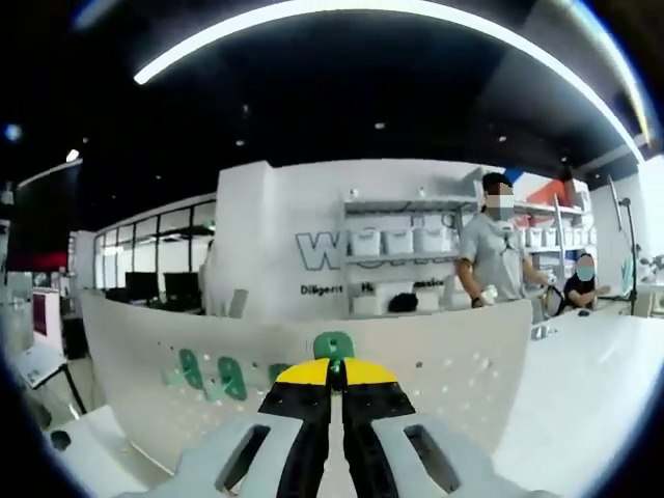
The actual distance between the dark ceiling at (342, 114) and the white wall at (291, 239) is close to 1.61 m.
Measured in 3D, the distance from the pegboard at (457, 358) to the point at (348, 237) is 1.96 m.
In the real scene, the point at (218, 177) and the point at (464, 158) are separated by 3.58 m, point to point.
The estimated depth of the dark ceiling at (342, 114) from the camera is 1.89 m.
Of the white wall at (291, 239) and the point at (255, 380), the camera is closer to the point at (255, 380).
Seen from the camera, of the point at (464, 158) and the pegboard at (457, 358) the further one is the point at (464, 158).
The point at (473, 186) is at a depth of 2.18 m.
